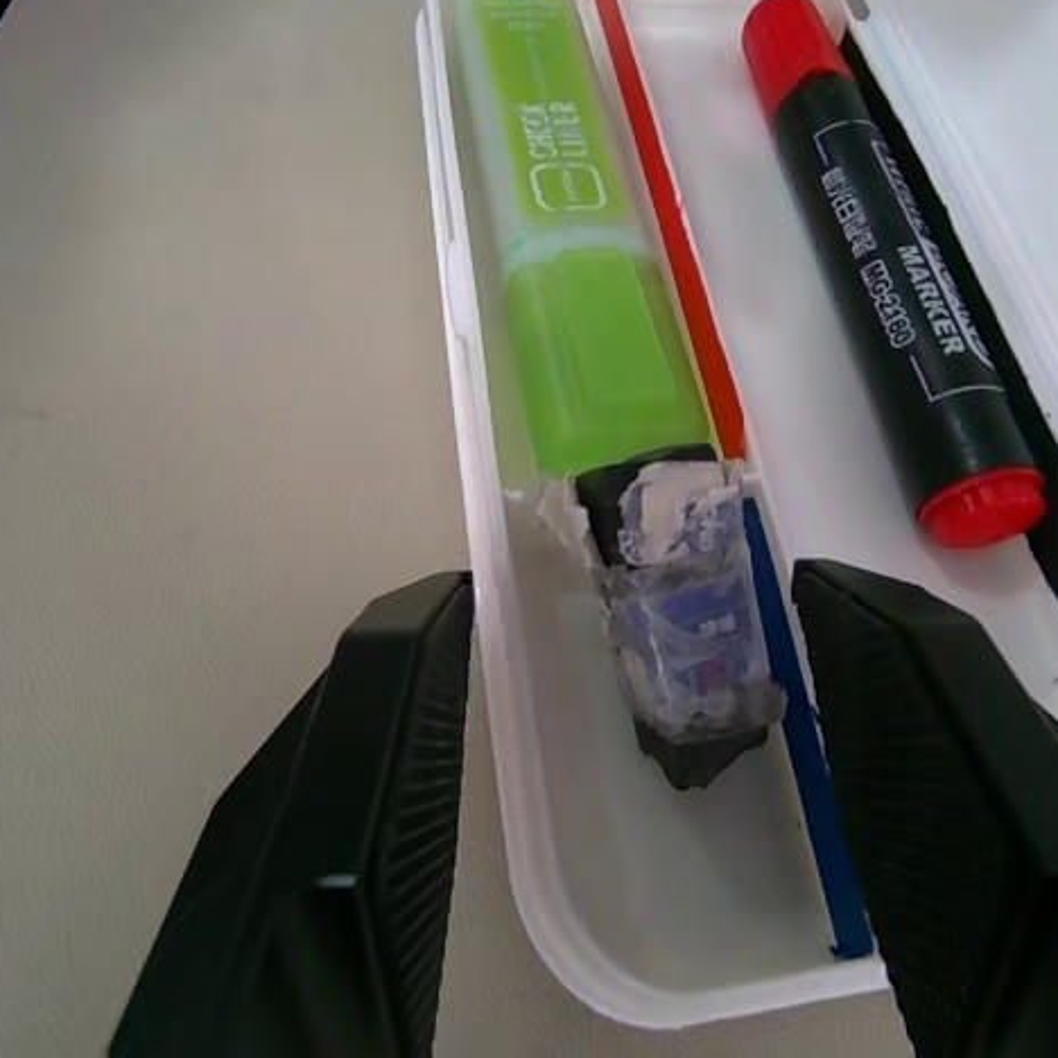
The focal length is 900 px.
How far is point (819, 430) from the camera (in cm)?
15.2
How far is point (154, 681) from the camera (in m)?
0.124
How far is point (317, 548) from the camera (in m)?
0.136
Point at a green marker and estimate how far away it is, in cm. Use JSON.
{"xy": [609, 385], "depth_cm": 12.6}
